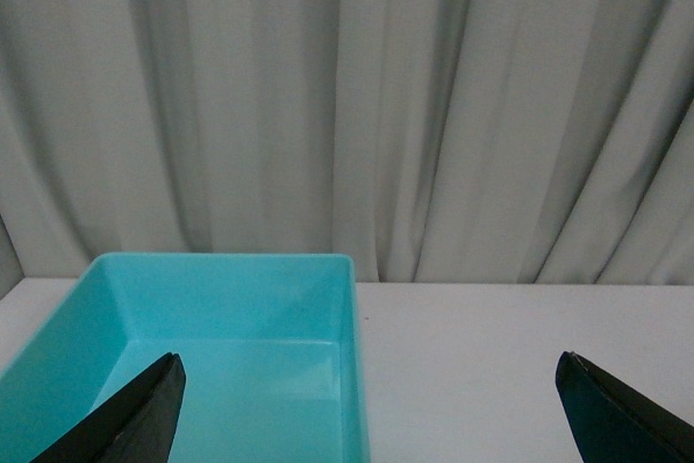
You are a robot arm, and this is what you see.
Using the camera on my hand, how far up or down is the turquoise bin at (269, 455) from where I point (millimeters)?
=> down by 247
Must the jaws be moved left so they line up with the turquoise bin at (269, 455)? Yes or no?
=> yes
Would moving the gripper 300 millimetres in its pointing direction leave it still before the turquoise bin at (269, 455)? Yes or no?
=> no
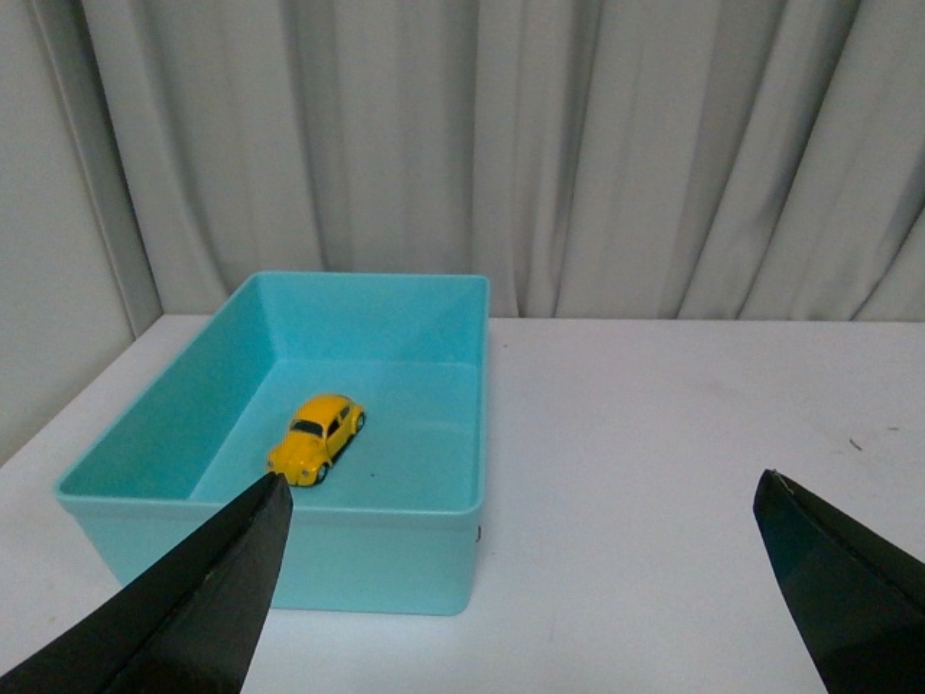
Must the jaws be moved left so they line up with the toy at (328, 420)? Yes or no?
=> yes
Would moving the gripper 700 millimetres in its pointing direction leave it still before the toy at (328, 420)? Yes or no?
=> no
